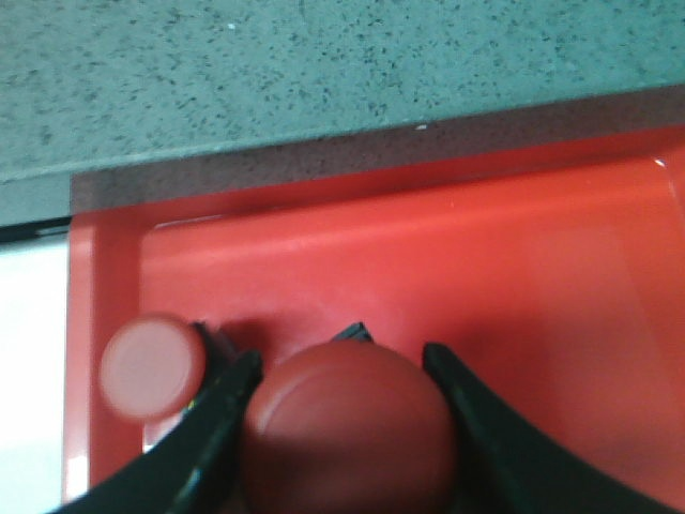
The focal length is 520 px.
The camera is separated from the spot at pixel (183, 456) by 75 mm.
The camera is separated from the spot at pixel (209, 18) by 217 mm.
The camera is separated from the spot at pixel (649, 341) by 238 mm.
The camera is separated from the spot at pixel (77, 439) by 209 mm.
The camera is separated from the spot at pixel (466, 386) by 93 mm.
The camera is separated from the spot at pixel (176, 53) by 213 mm.
